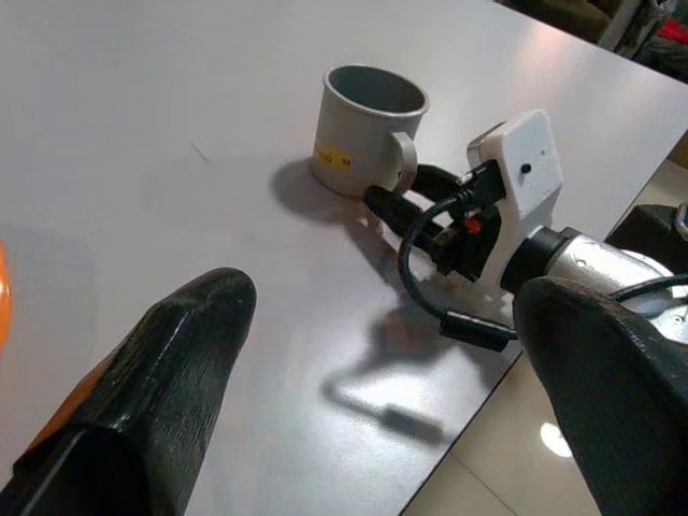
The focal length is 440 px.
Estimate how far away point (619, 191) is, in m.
0.448
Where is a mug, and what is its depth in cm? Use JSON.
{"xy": [364, 129], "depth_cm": 31.1}
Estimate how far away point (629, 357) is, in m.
0.070
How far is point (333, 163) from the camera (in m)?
0.343
